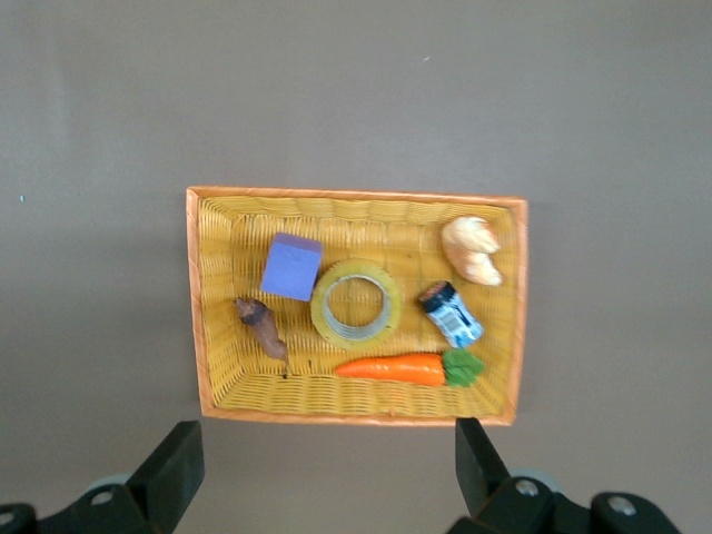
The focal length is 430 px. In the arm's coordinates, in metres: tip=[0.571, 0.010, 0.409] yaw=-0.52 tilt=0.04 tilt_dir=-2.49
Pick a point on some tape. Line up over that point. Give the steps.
Tape: pixel (354, 338)
Where the gripper would land: (351, 273)
Gap right in the picture ≈ 0.003 m
Gap up in the picture ≈ -0.084 m
Picture right, in the arm's axes = (cos(yaw), sin(yaw)) = (cos(-0.52), sin(-0.52)) = (0.868, -0.497)
Picture up, in the arm's axes = (-sin(yaw), cos(yaw)) = (0.497, 0.868)
Move = gap right · picture right + gap up · picture up = 0.003 · (0.868, -0.497) + (-0.084) · (0.497, 0.868) = (-0.039, -0.074) m
New position = tip + move = (0.571, 0.010) + (-0.039, -0.074) = (0.532, -0.064) m
Length of the move = √((-0.039)² + (-0.074)²) = 0.084 m
Lined up to begin with (within 0.02 m)? 0.084 ≥ 0.02, so no
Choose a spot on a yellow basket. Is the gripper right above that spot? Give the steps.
Yellow basket: pixel (386, 228)
Where the gripper would land: (351, 273)
Gap right in the picture ≈ 0.046 m
Gap up in the picture ≈ 0.051 m
Picture right, in the arm's axes = (cos(yaw), sin(yaw)) = (cos(-0.52), sin(-0.52)) = (0.868, -0.497)
Picture up, in the arm's axes = (-sin(yaw), cos(yaw)) = (0.497, 0.868)
Move = gap right · picture right + gap up · picture up = 0.046 · (0.868, -0.497) + 0.051 · (0.497, 0.868) = (0.065, 0.021) m
New position = tip + move = (0.571, 0.010) + (0.065, 0.021) = (0.636, 0.031) m
Length of the move = √(0.065² + 0.021²) = 0.068 m
Lined up (within 0.02 m)? 0.068 ≥ 0.02, so no
